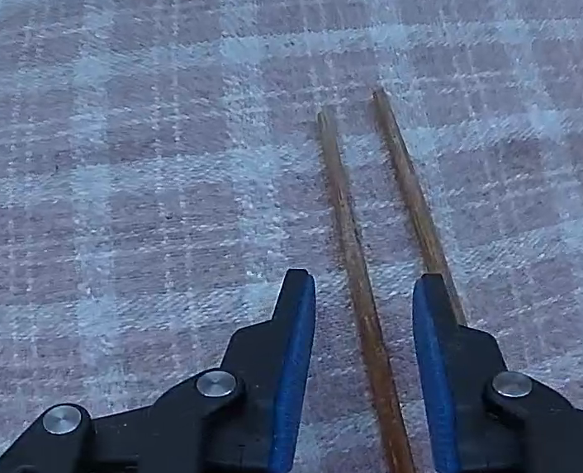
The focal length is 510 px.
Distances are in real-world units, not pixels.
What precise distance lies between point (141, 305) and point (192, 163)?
4.3cm

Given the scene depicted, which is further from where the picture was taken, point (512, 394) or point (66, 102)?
point (66, 102)

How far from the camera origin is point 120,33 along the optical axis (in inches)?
6.00

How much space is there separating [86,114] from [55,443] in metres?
0.10

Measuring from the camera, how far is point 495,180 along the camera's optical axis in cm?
14.6

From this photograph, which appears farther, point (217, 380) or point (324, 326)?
point (324, 326)

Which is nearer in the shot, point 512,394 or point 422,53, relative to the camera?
point 512,394

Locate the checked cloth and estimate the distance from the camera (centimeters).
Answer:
[111, 101], 14.7 centimeters

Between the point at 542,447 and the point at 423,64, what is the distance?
12.7 cm

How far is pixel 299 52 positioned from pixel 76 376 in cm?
11.8

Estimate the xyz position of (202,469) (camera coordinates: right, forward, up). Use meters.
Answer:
(-0.014, 0.069, -0.035)

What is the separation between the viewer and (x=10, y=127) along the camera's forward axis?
0.14 m

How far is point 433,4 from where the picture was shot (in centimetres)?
16.0

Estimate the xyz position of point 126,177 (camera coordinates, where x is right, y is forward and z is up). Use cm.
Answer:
(-4.8, 14.2, 1.6)

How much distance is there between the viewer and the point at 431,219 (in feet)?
0.46

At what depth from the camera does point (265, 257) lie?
0.14 m

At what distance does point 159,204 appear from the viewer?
0.461ft

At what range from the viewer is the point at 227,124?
0.15 meters
